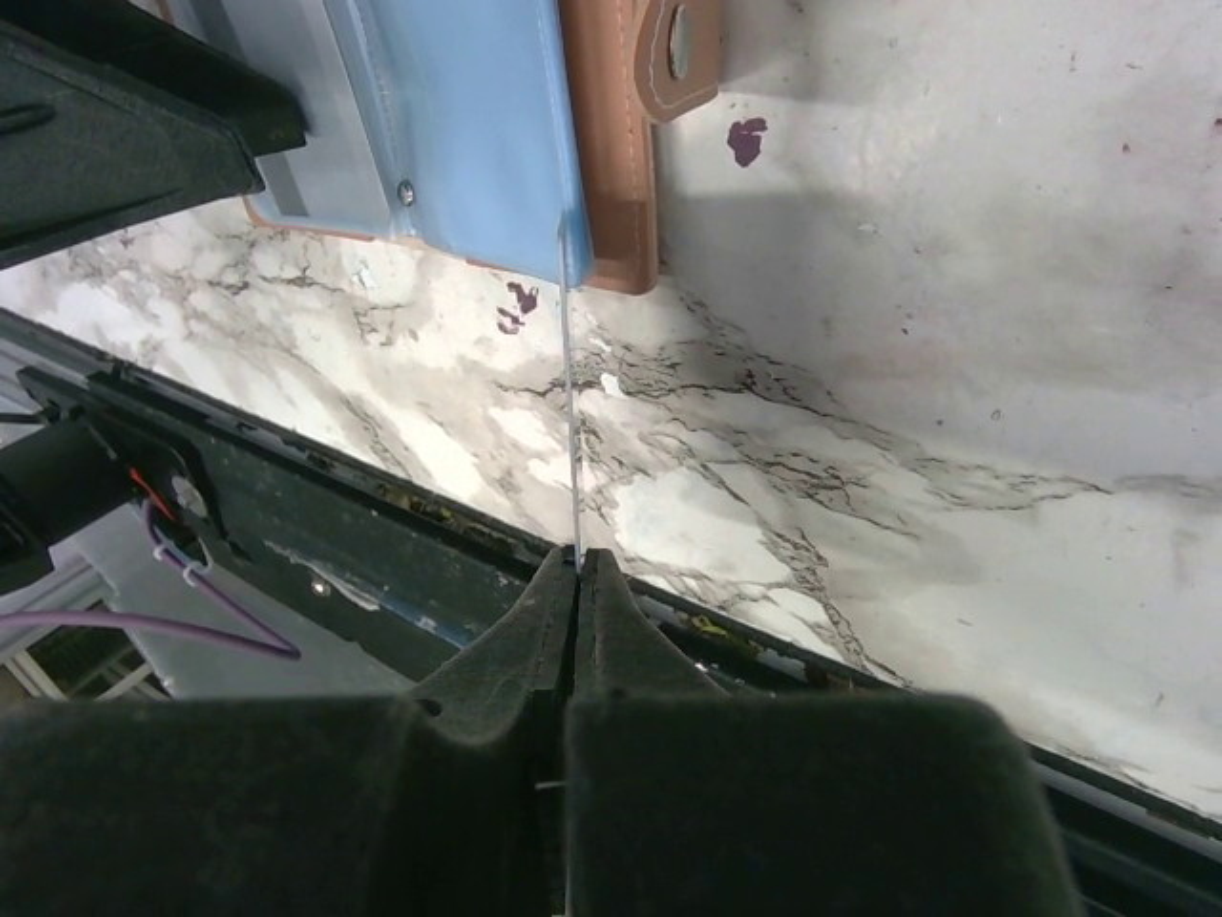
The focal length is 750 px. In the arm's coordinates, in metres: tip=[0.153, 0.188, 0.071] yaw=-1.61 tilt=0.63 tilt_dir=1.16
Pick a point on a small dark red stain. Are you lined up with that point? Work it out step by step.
Small dark red stain: pixel (745, 138)
Going straight down, the gripper lands at: (729, 418)
Offset right in the image ≈ -0.001 m
Offset up in the image ≈ 0.068 m
Image right, in the arm's axes = (cos(yaw), sin(yaw)) = (cos(-1.61), sin(-1.61)) = (-0.039, -0.999)
Image up, in the arm's axes = (-sin(yaw), cos(yaw)) = (0.999, -0.039)
Move = offset right * image right + offset up * image up = -0.001 * (-0.039, -0.999) + 0.068 * (0.999, -0.039) = (0.068, -0.002) m
Goal = tip + move = (0.153, 0.188) + (0.068, -0.002) = (0.221, 0.186) m
Distance to move = sqrt(0.068^2 + (-0.002)^2) = 0.068 m
Lined up (within 0.02 m)? 0.068 >= 0.02, so no
